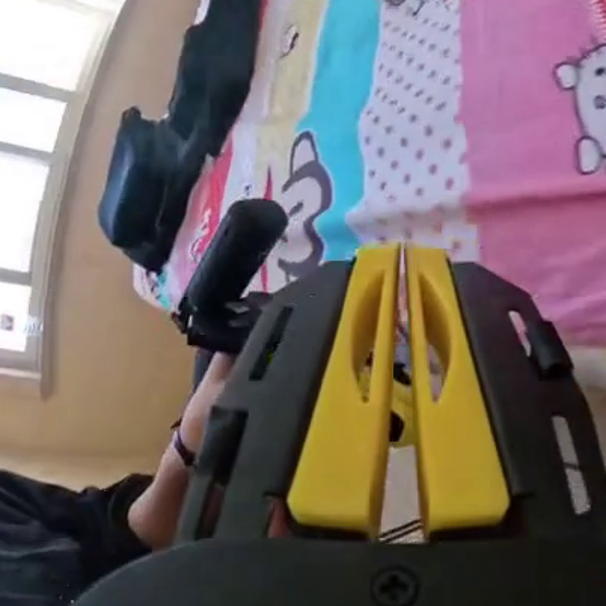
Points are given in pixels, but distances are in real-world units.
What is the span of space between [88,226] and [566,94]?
181.2cm

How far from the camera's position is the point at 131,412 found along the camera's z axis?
1790 mm

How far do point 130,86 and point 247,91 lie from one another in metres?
1.307

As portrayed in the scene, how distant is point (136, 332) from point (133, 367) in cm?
14.8

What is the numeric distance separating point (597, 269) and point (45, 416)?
197.5 cm

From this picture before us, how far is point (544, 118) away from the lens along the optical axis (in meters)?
0.241

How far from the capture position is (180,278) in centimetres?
86.1

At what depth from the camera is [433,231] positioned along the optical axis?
0.317 metres

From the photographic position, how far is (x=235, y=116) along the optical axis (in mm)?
708

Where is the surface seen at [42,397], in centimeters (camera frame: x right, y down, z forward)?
(-110.1, 39.9, 162.9)

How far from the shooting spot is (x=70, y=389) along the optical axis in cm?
167.9

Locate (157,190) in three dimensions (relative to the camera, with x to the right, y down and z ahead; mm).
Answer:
(-326, -237, 900)

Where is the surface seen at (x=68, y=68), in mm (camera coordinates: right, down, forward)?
(-1177, -1061, 1720)

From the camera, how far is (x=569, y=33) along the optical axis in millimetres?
223

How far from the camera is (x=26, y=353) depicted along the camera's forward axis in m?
1.648

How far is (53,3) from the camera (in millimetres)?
1631
